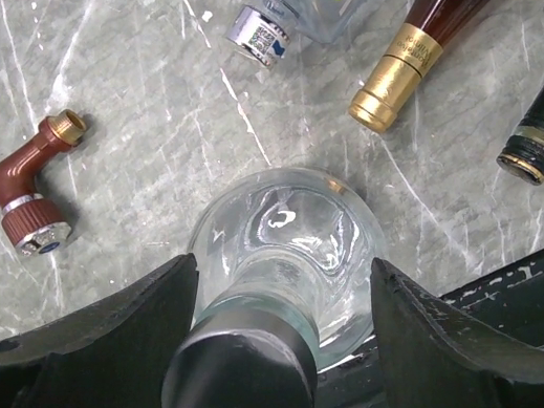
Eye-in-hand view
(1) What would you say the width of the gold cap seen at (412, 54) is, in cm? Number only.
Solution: 2.7
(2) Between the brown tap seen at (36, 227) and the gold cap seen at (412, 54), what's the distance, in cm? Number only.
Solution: 27.0
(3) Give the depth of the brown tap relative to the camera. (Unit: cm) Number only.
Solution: 30.7
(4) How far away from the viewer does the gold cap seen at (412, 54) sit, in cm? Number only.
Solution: 26.4
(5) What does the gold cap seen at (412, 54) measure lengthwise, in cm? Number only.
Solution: 6.2
